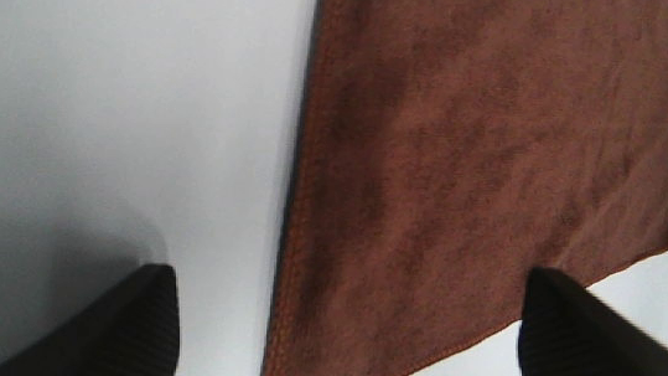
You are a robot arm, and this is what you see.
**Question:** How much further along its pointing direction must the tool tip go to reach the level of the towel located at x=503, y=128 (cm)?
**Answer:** about 9.6 cm

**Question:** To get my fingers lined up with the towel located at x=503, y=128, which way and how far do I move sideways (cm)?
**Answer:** right 5.3 cm

